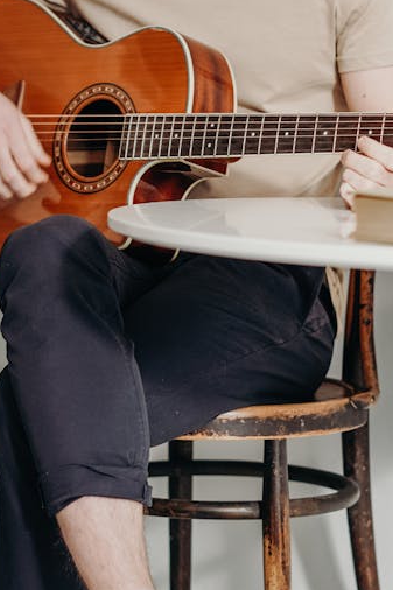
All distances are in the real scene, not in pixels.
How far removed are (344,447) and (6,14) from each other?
0.81 m

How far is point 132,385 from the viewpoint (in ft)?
4.73

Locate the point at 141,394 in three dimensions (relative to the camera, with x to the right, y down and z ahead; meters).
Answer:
(-0.06, 0.10, 1.45)

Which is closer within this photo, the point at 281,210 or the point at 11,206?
the point at 281,210

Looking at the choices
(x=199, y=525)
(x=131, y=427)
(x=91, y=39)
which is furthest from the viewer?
(x=199, y=525)

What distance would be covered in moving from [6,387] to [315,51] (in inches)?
26.5

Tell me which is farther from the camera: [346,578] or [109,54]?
[346,578]

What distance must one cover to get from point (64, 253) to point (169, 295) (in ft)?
0.71

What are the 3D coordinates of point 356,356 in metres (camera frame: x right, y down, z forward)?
(0.22, 0.09, 1.95)

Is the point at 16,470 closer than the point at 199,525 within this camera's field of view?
Yes

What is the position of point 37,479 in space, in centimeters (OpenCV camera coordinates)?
(-17, 20, 152)

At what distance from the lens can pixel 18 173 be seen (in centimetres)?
190

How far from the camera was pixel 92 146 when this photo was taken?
190 centimetres

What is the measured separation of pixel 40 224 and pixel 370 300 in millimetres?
585

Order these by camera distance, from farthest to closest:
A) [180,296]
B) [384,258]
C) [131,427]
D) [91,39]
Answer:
[91,39], [180,296], [131,427], [384,258]

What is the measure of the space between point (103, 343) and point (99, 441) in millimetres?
112

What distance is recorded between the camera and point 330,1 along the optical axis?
1.90 m

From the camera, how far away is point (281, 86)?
192 centimetres

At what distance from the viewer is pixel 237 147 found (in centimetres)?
174

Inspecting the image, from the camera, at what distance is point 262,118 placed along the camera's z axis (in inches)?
67.5

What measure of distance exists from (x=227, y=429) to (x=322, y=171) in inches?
17.0

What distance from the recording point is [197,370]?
5.41ft

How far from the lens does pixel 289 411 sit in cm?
174
